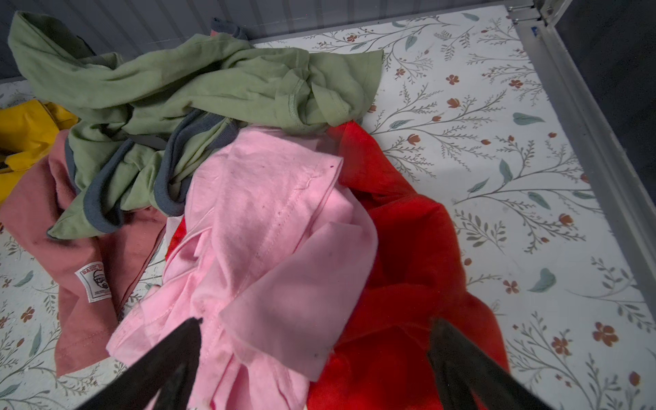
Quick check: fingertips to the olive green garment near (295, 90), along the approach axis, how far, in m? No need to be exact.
Around 0.22 m forward.
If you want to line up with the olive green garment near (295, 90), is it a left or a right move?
Left, judging by the image.
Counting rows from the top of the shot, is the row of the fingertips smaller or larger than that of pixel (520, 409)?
The row number is smaller for the fingertips.
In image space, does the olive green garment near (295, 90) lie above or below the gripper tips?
The olive green garment near (295, 90) appears above the gripper tips in the shot.
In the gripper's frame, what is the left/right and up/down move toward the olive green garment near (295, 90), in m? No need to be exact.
Move the gripper 0.02 m left and 0.07 m up.
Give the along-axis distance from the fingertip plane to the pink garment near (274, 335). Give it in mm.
About 14 mm.
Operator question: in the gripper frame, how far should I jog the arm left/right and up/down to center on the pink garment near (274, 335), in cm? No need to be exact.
Aligning the claw with the pink garment near (274, 335) in gripper coordinates takes 2 cm left and 2 cm down.
